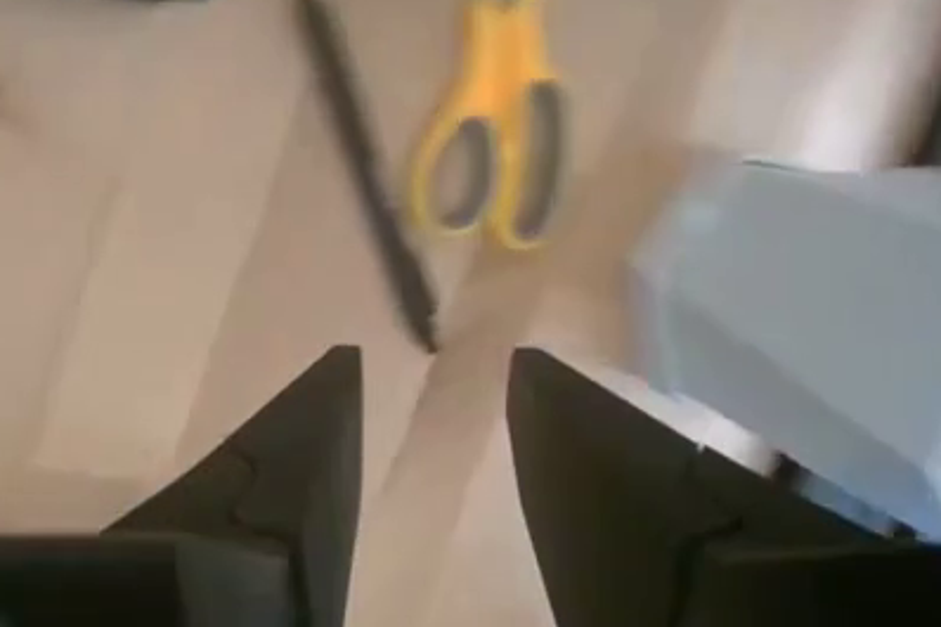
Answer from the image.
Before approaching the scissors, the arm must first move 0.04 m to the right and 0.01 m up.
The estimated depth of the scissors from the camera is 0.29 m.
